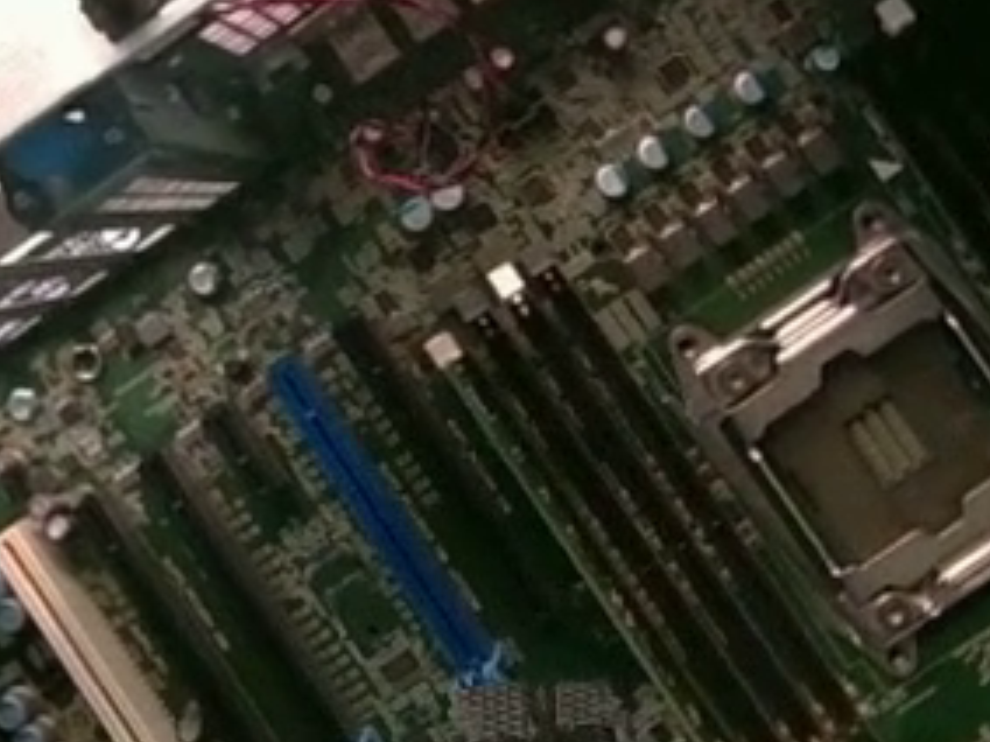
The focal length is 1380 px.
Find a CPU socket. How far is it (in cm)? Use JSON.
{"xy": [883, 428], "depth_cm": 34.4}
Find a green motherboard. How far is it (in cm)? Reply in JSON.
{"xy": [372, 453], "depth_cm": 35.5}
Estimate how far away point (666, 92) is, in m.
0.350
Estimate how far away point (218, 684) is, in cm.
35.1
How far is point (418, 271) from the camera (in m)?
0.355
